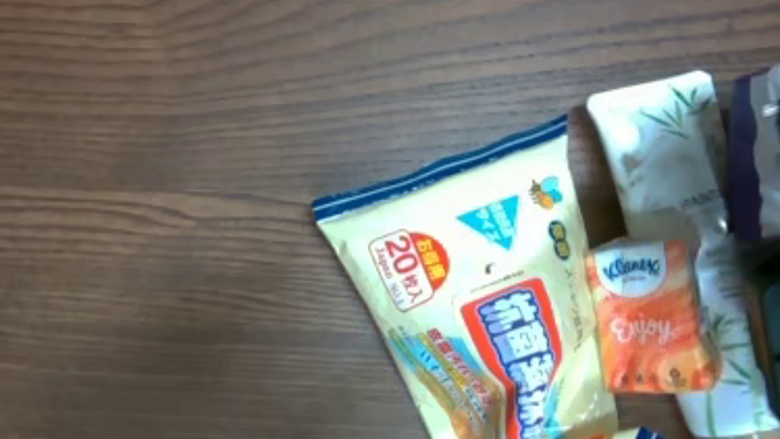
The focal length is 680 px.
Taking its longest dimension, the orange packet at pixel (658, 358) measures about 7 cm.
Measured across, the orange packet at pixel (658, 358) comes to 5 cm.
